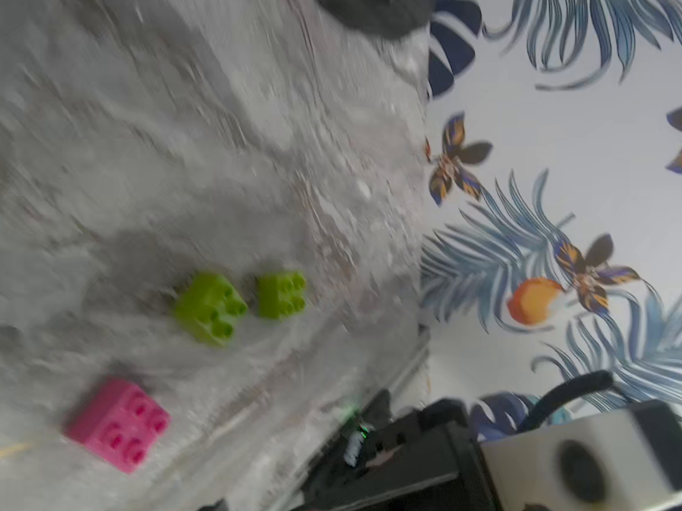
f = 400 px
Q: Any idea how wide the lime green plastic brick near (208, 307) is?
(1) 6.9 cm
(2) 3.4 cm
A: 2
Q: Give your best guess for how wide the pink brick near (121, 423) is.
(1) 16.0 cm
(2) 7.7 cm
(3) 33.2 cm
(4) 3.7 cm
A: 4
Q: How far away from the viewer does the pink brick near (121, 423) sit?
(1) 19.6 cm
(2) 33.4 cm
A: 1
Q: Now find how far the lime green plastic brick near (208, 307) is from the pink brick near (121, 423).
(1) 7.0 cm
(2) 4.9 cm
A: 1
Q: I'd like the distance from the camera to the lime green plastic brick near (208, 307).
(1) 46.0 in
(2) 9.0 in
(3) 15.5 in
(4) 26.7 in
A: 2
